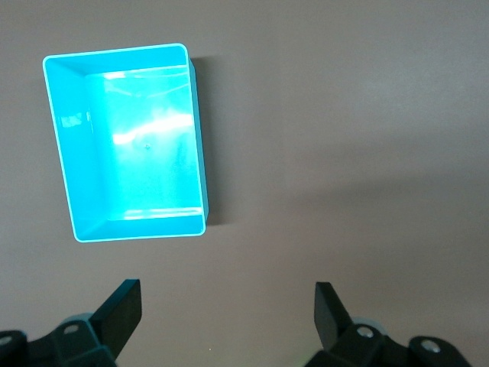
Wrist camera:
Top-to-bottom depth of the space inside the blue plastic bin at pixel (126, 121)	0.090 m
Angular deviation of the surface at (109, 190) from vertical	89°
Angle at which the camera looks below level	80°
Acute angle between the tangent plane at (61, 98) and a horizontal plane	89°
